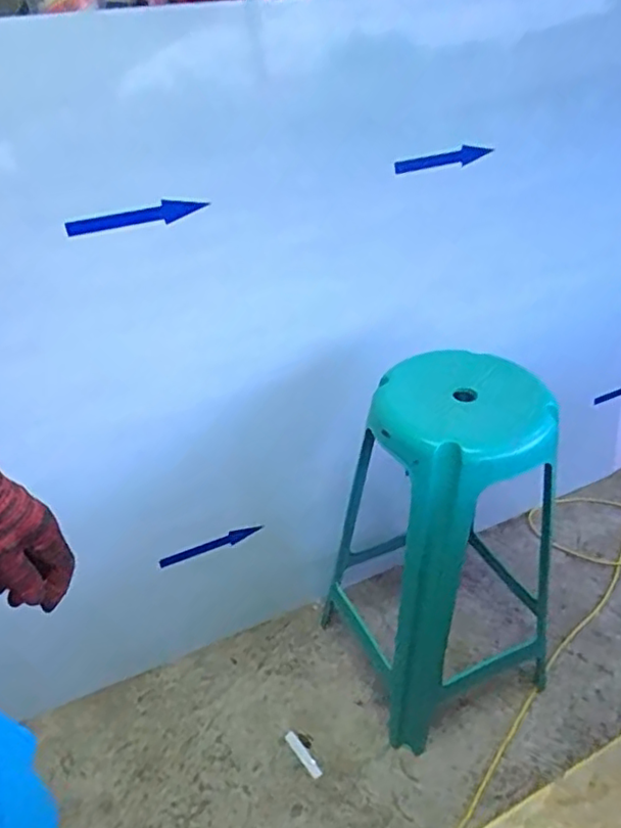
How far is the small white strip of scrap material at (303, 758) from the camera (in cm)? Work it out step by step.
Edge pixels: (289, 730), (321, 776)
Real span: about 10.9 cm
Apparent span = sqrt((321 - 289)^2 + (776 - 730)^2) = 56 px
Focal length: about 640 px
Depth = focal length * real span / apparent span = 640 * 10.9 / 56 = 124.6 cm
